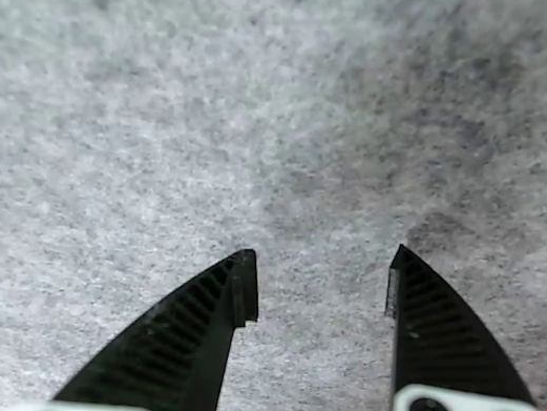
Operator: What distance is point [65, 132] from the camera at?
Robot: About 11.1 cm.
Operator: Range to point [238, 272]?
Robot: About 11.6 cm.
Operator: For this image, determine the depth of point [191, 373].
Robot: About 8.6 cm.
Operator: Judge whether point [464, 295] lies more than 8 cm away from the camera. True or false?
Robot: True.
Operator: Find the depth of point [544, 163].
Robot: About 10.4 cm.
Operator: Point [238, 272] and point [454, 278]: distance?
Robot: About 6.1 cm.
